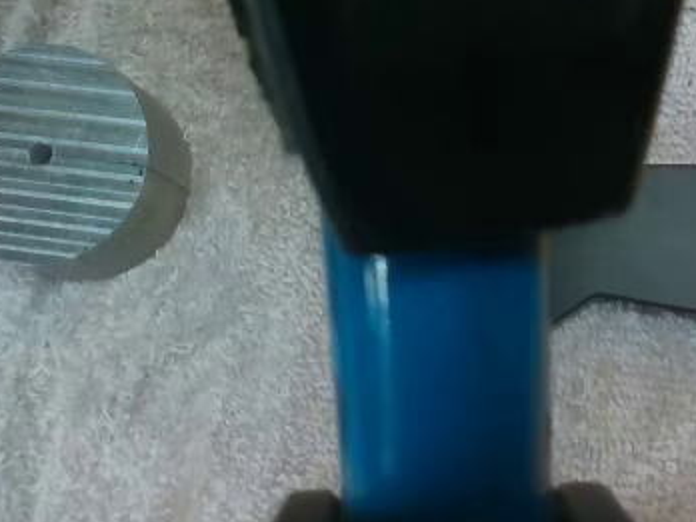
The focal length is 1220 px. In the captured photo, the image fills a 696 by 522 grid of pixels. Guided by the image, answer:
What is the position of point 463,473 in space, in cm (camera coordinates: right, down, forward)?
(0.8, 1.5, 8.5)

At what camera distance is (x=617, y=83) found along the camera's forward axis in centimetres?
7.4

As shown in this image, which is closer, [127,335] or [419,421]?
[419,421]

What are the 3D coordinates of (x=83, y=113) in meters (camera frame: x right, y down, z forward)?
(-0.057, -0.032, 0.266)

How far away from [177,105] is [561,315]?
0.105 metres

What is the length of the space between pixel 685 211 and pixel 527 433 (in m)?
0.182

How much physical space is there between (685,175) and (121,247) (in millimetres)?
124

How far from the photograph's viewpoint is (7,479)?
0.941 feet

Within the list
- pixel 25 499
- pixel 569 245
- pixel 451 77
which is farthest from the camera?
pixel 25 499

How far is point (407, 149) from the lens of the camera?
0.078 metres

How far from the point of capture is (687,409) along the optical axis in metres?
0.264

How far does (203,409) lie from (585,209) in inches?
8.24

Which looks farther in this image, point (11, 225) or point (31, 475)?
point (31, 475)

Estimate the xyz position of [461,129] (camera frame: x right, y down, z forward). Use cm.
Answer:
(0.7, -0.8, 7.7)

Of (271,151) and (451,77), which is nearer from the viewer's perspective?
(451,77)

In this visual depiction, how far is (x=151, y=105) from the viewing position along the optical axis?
0.275m

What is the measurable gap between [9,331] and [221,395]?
54 millimetres

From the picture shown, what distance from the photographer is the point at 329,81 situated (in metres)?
0.075

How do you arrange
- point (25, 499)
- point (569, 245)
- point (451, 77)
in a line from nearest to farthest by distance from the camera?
point (451, 77) < point (569, 245) < point (25, 499)

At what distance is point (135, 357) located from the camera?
28.6 cm

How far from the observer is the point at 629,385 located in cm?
26.7

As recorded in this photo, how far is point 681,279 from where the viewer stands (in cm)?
25.5
